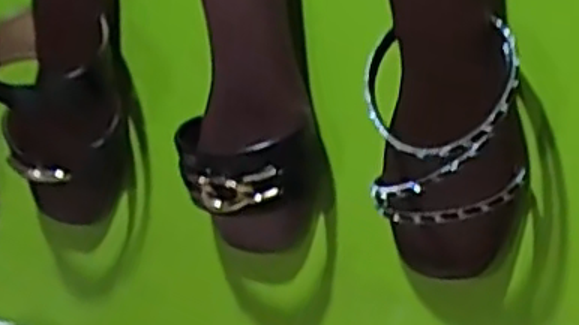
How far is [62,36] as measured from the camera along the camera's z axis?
1.981 ft

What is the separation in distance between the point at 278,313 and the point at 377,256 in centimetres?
9.8

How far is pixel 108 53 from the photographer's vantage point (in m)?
0.61

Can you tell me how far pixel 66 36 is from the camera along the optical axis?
602mm

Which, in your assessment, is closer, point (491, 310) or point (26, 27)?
point (491, 310)

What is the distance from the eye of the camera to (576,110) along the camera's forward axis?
479 mm

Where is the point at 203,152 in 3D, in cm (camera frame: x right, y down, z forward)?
(-5.8, -0.7, 58.3)

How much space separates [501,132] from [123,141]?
0.29 metres

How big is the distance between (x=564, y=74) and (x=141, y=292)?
15.78 inches

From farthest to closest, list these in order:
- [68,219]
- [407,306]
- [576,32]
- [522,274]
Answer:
[68,219] → [407,306] → [522,274] → [576,32]

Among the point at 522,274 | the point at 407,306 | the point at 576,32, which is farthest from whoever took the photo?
the point at 407,306

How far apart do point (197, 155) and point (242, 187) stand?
0.05 m

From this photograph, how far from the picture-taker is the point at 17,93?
0.62 meters

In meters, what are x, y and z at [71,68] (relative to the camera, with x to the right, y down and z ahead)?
(-0.152, -0.067, 0.608)

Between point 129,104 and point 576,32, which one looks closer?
point 576,32

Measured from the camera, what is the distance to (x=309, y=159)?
56.4cm

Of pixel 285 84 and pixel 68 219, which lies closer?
pixel 285 84

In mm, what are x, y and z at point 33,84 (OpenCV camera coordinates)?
(-184, -57, 629)

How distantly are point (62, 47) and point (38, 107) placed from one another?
0.05 m

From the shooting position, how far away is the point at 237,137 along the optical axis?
564 millimetres

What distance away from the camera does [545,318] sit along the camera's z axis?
20.92 inches

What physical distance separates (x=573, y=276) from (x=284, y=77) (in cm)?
22.5

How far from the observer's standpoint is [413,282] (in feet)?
1.88
